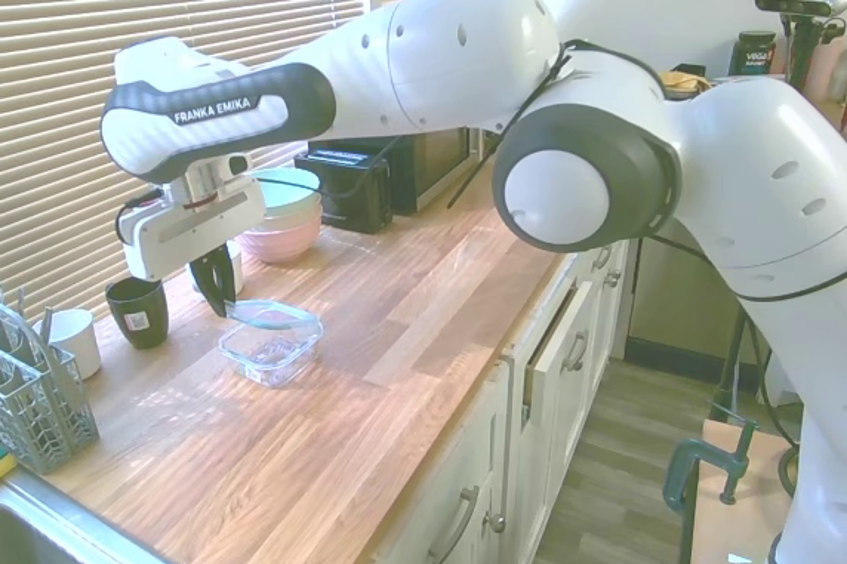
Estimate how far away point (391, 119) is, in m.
0.485
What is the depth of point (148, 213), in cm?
66.6
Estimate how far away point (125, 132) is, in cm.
53.2
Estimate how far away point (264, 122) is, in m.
0.487
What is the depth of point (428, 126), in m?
0.498
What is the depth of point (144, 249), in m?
0.666
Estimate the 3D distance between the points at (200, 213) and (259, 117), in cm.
27.5
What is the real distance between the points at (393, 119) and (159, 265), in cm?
35.9
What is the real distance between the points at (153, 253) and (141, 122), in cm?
19.9
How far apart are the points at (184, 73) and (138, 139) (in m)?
0.094
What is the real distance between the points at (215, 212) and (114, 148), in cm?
20.1
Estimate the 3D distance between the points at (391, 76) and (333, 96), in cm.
4.9
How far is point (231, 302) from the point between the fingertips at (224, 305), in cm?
1.3
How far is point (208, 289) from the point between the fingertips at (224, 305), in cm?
3.8
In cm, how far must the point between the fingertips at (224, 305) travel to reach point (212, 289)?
4.2
